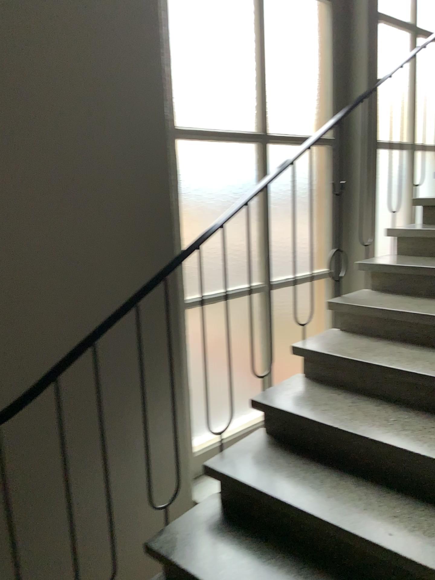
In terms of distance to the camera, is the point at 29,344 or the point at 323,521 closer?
the point at 323,521

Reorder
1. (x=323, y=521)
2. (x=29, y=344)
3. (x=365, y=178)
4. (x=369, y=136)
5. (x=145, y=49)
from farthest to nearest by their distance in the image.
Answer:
(x=365, y=178) → (x=369, y=136) → (x=145, y=49) → (x=29, y=344) → (x=323, y=521)

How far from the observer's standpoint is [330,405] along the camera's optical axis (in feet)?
6.54

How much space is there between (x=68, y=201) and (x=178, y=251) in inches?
19.1

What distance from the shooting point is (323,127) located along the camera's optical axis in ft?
9.57

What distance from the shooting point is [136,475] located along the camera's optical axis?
81.0 inches

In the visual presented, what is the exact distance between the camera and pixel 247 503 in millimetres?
1799

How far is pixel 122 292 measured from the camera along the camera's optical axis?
6.39 ft

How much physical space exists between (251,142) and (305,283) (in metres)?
1.12

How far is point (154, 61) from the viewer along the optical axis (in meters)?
1.92

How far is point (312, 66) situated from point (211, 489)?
2.46 m

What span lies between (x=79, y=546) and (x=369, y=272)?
1.95 m

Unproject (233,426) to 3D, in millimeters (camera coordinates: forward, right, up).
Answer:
(2734, 95, -806)

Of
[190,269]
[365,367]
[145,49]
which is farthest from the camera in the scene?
[190,269]

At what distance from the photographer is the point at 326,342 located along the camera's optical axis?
7.70 feet

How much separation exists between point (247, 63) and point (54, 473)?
2202 millimetres

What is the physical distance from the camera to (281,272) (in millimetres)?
3057

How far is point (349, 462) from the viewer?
1832mm

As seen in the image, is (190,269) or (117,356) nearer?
(117,356)

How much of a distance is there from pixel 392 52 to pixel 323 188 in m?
1.30

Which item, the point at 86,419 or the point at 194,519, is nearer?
the point at 194,519

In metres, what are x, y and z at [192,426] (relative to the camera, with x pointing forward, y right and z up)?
(2.45, -0.12, -0.72)

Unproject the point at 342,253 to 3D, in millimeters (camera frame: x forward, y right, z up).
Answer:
(3312, 861, 205)
